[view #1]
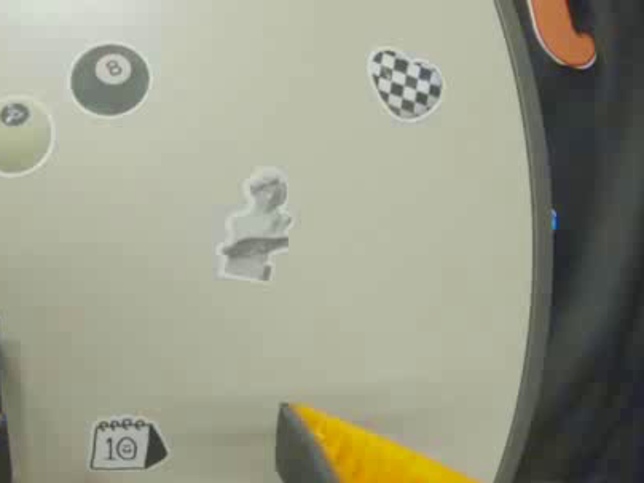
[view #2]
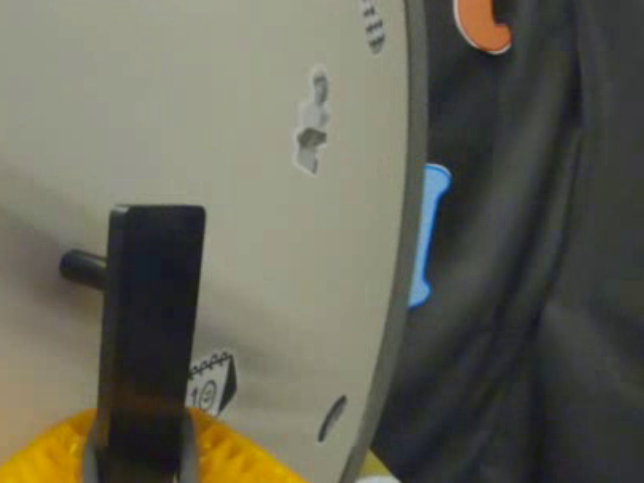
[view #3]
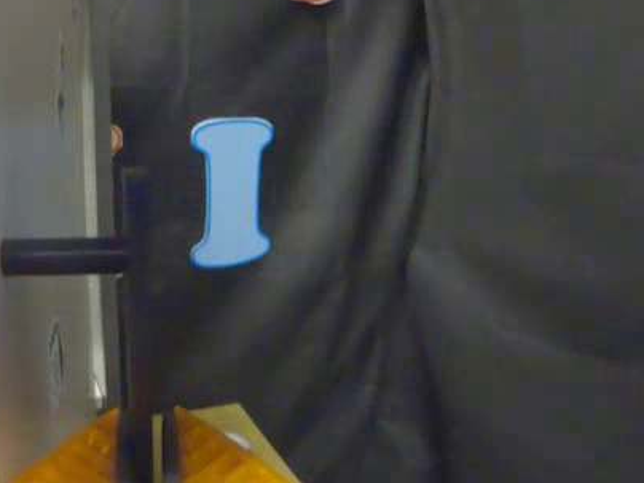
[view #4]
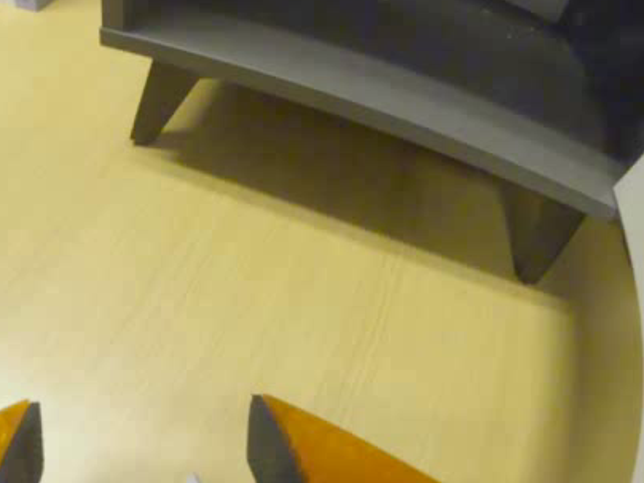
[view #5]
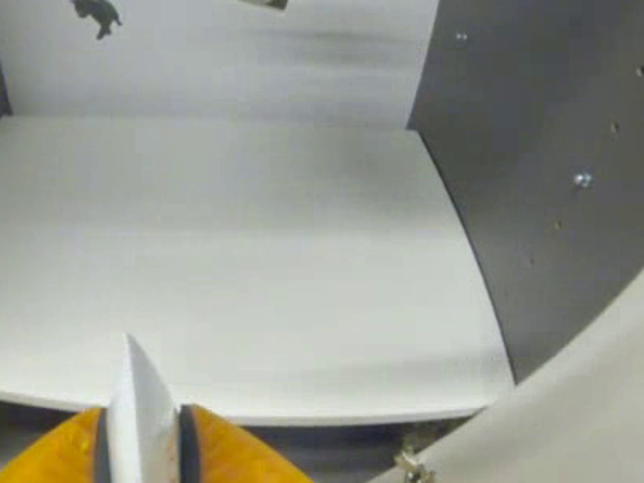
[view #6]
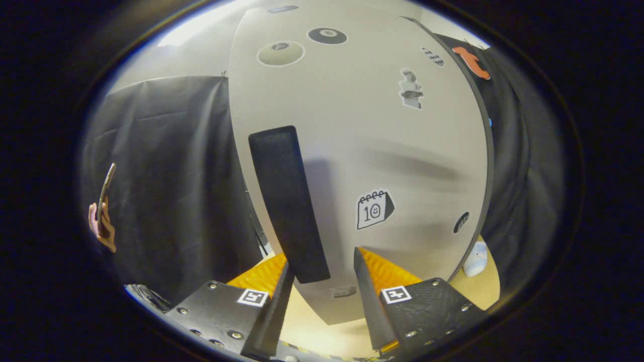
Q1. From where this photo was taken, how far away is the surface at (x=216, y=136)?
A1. ~0.686m

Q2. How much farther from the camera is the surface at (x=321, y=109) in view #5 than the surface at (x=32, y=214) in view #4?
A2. 0.114m

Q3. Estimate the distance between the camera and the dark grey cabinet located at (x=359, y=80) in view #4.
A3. ~0.288m

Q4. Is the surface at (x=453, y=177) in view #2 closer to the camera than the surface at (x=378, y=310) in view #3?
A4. yes

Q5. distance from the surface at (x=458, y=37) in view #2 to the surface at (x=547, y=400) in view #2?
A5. ~0.855m

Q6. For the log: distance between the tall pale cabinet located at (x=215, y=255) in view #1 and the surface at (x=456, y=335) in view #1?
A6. ~0.130m

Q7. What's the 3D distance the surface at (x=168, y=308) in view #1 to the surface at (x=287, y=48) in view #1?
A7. ~0.149m

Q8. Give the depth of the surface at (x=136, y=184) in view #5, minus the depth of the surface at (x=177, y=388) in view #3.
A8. -0.607m

